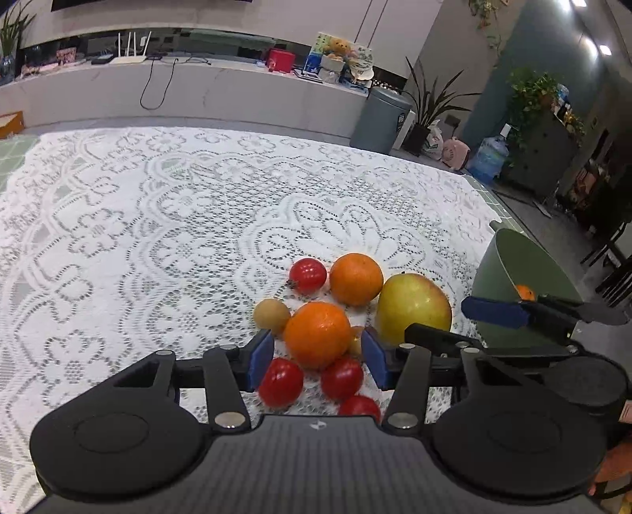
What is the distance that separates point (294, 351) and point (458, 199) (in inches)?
19.81

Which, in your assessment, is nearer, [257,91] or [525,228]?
[257,91]

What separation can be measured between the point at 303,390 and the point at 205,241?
0.160 metres

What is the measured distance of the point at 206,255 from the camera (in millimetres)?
252

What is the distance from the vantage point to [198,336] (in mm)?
197

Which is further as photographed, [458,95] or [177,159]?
[458,95]

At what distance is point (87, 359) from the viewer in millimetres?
150

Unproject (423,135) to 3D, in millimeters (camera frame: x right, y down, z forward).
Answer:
(775, -939, 1924)

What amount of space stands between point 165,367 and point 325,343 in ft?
0.390

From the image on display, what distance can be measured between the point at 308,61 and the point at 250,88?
1.530 feet

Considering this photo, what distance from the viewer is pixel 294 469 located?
46 millimetres

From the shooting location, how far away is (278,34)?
1353mm

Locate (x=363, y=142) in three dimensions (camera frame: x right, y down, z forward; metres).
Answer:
(0.274, -0.720, 1.629)

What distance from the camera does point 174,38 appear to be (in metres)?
1.164

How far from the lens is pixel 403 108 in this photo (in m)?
1.431

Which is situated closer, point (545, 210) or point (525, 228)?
point (525, 228)

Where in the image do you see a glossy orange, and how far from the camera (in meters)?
[317, 334], 0.186 meters

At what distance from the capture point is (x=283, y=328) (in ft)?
0.693
